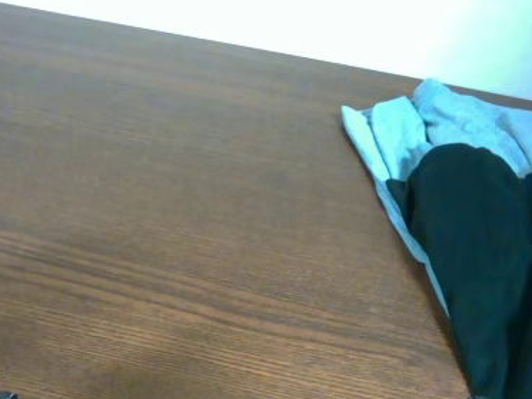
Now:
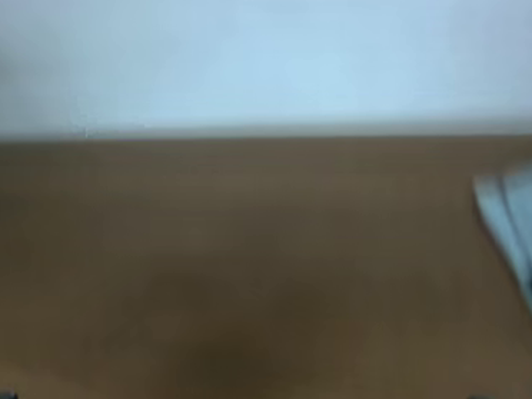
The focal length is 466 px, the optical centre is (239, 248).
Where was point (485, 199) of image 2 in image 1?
[350, 111]
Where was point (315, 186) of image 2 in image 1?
[171, 78]
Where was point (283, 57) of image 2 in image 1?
out of view
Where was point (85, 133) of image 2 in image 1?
out of view
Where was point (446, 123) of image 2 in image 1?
[317, 49]
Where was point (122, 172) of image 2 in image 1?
out of view
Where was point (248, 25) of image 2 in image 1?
out of view
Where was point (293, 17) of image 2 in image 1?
out of view
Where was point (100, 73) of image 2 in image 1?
out of view
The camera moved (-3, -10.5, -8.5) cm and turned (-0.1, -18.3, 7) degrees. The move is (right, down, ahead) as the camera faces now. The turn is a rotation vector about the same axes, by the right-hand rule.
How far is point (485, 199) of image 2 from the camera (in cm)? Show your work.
Match in image 1: (350, 111)
Lens distortion: small
Without the rotation = (350, 111) rotated by (0.1, 18.3, -7) degrees = (505, 67)
Disparity in y = 67 - 199 = -132 px
Pixels from centre = 67 - 248 = -181 px
Depth = (focal length * move down - pixels from centre * move ahead) / disparity = (466 * (-10.5) - (-181) * (-8.5)) / (-132) = (-4893 - 1538.5) / (-132) = -6431.5 / (-132) = 48.7 cm
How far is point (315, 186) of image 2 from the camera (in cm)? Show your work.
Match in image 1: (171, 78)
Lens distortion: small
Without the rotation = (171, 78) rotated by (0.1, 18.3, -7) degrees = (300, 78)
Disparity in y = 78 - 186 = -108 px
Pixels from centre = 78 - 248 = -170 px
Depth = (focal length * move down - pixels from centre * move ahead) / disparity = (466 * (-10.5) - (-170) * (-8.5)) / (-108) = (-4893 - 1445) / (-108) = -6338 / (-108) = 58.7 cm
